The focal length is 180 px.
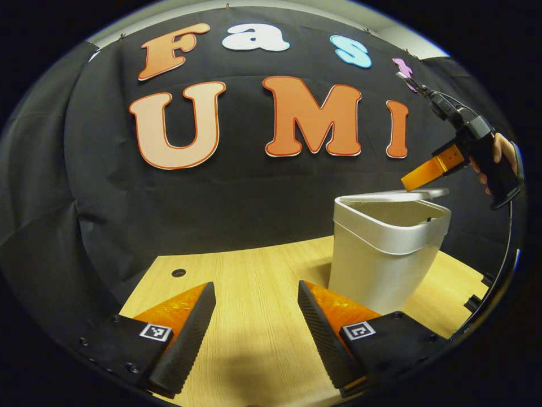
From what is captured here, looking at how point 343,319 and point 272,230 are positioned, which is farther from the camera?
point 272,230

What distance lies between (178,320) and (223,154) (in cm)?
40.3

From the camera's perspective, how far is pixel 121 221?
0.390 metres

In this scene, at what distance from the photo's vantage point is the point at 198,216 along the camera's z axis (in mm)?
461

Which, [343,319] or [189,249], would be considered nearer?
[343,319]

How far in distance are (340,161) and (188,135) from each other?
0.400 metres

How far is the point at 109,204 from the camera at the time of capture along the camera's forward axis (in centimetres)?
35.7

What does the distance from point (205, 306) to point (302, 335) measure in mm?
276

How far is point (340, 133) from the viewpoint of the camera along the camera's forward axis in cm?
42.6

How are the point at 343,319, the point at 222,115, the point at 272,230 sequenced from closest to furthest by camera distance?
the point at 343,319
the point at 222,115
the point at 272,230

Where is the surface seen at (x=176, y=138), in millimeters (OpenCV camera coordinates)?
(-223, -182, 369)

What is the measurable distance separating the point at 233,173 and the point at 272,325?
1.317 ft

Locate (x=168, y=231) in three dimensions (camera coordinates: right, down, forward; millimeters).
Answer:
(-296, 92, 459)

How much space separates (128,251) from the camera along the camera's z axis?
415 mm

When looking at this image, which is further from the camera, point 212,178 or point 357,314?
point 212,178

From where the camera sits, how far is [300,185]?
47.2cm

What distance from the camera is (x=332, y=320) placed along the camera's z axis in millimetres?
78

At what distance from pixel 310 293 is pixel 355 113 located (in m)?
0.508

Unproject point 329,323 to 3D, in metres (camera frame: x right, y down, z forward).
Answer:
(0.035, 0.074, 0.075)

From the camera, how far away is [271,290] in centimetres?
37.7

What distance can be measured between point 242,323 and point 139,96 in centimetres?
65.7

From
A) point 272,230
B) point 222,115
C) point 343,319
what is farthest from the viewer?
point 272,230

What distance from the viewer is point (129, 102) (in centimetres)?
29.6
